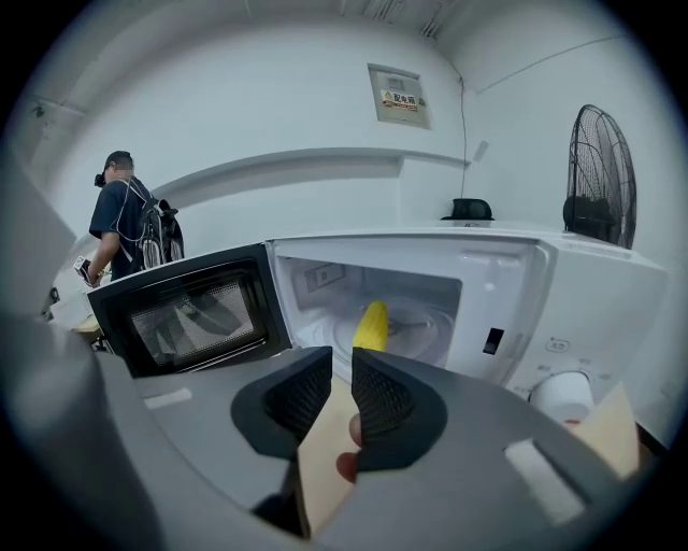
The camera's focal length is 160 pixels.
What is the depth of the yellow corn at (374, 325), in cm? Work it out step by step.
Real size ≈ 5.2 cm
Endpoints: (359, 323), (389, 327)
Size in the image = sqrt((389 - 359)^2 + (327 - 323)^2) = 30 px
Distance = focal length * real size / size in the image = 160 * 5.2 / 30 = 27.7 cm
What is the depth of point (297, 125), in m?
0.754
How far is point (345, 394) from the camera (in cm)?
23.8
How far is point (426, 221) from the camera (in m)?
1.137
